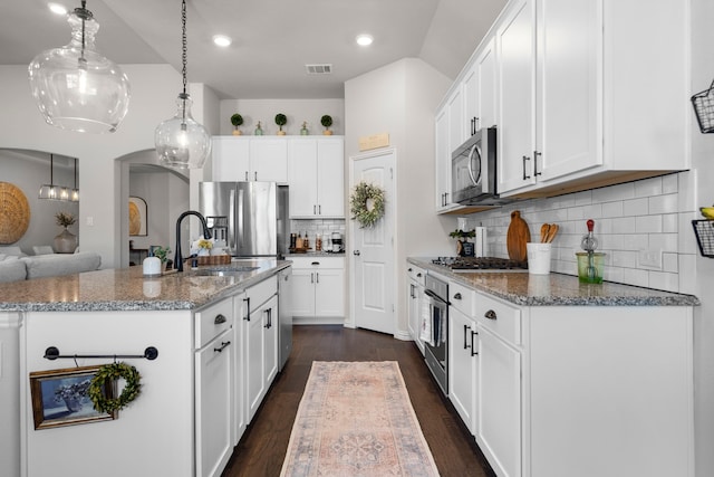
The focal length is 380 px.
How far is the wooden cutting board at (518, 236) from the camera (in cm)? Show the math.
Edge pixels: (520, 211), (510, 259)
Physical size ≈ 35.9 cm
Size in pixels = √((520 − 510)² + (259 − 211)²) = 49 px
Distance = focal length × physical size / size in pixels = 380 × 35.9 / 49 = 278.4 cm
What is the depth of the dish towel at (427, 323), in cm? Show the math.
Edge pixels: (425, 296), (428, 343)
Physical size ≈ 34.9 cm
Size in pixels = √((428 − 425)² + (343 − 296)²) = 47 px
Distance = focal length × physical size / size in pixels = 380 × 34.9 / 47 = 282.2 cm
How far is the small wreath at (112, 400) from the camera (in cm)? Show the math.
Edge pixels: (88, 388), (141, 388)
Physical size ≈ 18.5 cm
Size in pixels = 141 − 88 = 53 px
Distance = focal length × physical size / size in pixels = 380 × 18.5 / 53 = 132.6 cm
